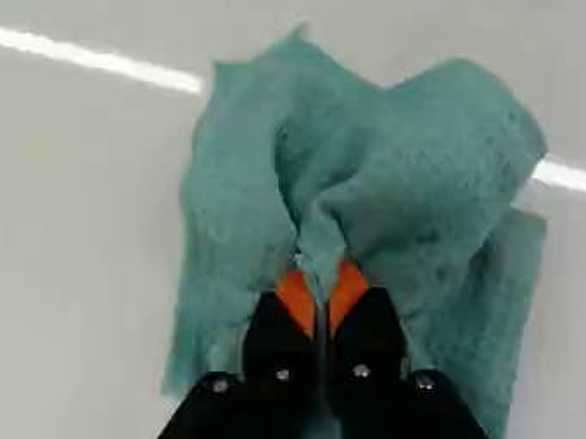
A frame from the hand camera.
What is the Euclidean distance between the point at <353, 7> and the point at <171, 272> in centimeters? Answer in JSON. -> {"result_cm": 18.9}
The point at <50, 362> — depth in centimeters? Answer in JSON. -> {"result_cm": 22.2}
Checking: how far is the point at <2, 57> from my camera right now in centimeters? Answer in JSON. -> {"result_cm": 25.9}
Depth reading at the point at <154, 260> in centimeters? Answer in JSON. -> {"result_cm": 22.7}
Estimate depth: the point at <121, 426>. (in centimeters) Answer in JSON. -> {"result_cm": 21.3}
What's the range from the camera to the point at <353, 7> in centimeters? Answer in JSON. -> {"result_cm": 24.7}
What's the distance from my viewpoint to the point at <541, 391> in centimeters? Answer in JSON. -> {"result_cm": 19.8}
